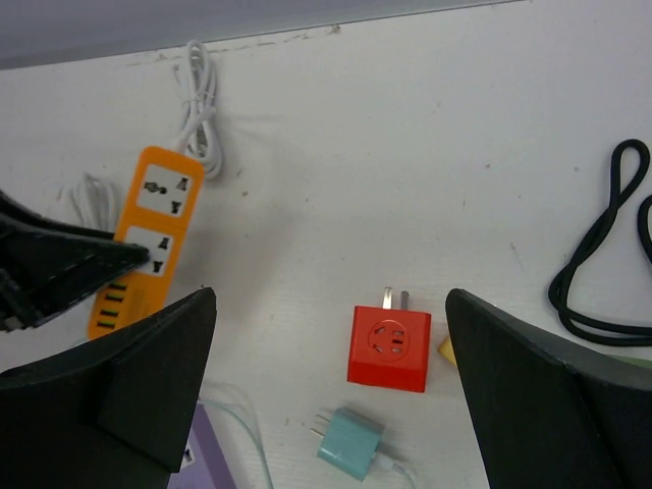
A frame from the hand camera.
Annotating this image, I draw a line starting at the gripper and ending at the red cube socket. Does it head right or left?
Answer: right
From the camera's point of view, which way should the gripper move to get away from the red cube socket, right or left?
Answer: left
